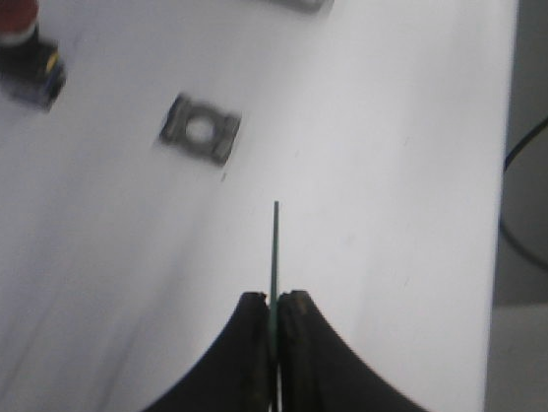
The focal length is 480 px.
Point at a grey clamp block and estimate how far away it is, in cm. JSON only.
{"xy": [215, 147], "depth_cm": 36.1}
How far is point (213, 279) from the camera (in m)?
0.328
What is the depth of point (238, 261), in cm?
33.6
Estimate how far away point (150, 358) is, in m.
0.302
